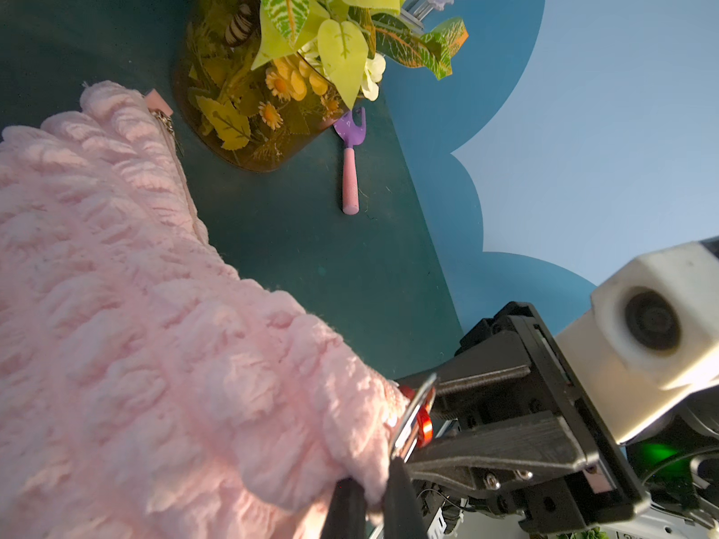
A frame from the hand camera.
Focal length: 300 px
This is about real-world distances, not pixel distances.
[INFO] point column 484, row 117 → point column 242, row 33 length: 46 cm.
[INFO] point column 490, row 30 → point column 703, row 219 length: 44 cm.
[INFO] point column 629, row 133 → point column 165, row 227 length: 61 cm.
